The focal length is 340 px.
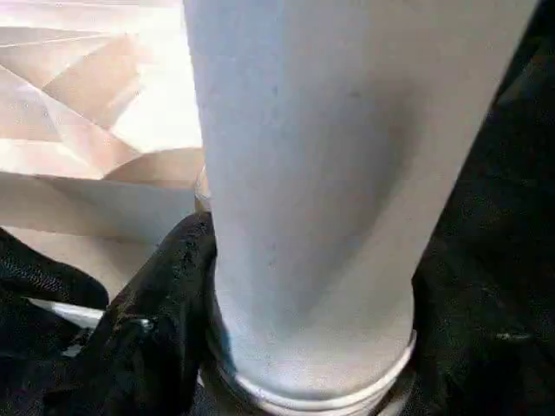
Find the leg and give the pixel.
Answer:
[321,173]

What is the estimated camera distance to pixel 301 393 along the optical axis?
0.251 ft

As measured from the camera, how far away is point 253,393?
8.0 cm

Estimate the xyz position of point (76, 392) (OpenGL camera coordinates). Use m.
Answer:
(-0.033, -0.030, -0.056)

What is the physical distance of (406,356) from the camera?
0.08m

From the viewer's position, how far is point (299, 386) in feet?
0.25

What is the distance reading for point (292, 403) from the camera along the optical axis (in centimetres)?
7.8

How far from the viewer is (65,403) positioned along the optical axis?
0.06m

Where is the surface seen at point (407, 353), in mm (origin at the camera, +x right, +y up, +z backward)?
(29, -32, -77)

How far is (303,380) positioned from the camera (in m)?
0.07

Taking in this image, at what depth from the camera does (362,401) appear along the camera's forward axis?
7.6 cm
